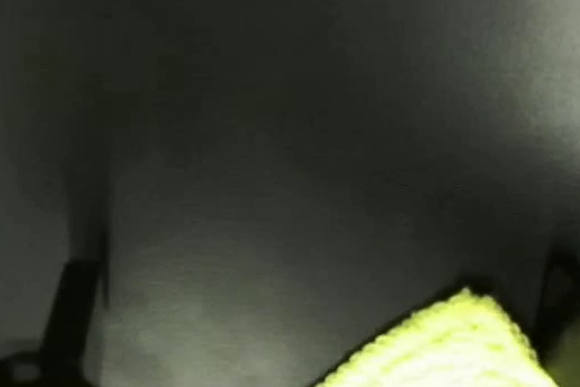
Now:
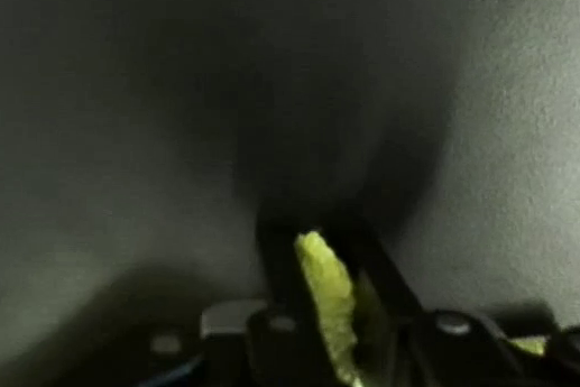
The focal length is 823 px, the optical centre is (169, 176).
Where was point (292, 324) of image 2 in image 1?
on the gripper
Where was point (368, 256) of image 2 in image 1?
on the gripper
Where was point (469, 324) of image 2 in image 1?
on the gripper
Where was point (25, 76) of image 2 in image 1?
[50, 230]
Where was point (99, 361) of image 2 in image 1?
on the gripper
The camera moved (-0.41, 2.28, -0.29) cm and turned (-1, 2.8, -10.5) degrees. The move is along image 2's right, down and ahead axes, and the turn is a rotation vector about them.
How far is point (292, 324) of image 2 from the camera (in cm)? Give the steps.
In image 1: it moves with the camera, so can't triangulate
Estimated depth ~ 12.7 cm
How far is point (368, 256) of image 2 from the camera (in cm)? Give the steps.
In image 1: it moves with the camera, so can't triangulate
Estimated depth ~ 15.5 cm
